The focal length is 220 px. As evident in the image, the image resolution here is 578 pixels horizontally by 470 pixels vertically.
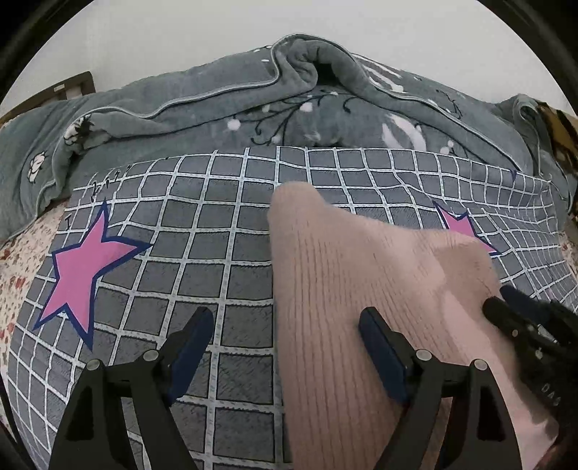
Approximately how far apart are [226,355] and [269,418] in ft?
0.168

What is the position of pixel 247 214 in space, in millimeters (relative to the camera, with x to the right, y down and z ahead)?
(-40, -39, 228)

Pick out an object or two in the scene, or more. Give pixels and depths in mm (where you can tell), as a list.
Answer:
- grey checked bedsheet (217,253): 196 mm
- floral sheet (14,260)
- bunched grey blanket (289,98): 281 mm
- pink ribbed knit garment (361,289): 125 mm

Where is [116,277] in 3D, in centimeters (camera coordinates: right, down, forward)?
(-15.9, 2.5, 16.5)

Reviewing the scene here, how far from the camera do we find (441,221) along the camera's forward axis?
0.236m

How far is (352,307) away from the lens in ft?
0.382

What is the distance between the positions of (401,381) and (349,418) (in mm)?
30

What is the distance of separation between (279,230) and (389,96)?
0.319 meters

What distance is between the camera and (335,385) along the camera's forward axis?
86 millimetres

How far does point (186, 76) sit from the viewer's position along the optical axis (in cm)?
28.9

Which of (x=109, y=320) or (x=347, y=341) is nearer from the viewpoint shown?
(x=347, y=341)

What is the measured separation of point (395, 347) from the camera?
3.00 inches

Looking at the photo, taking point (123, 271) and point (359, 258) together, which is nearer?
point (359, 258)

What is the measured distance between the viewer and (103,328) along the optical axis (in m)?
0.131

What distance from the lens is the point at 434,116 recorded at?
26.8 centimetres

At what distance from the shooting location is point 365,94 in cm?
27.5

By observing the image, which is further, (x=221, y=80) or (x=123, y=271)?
(x=221, y=80)

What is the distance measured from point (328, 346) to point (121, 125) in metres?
0.398
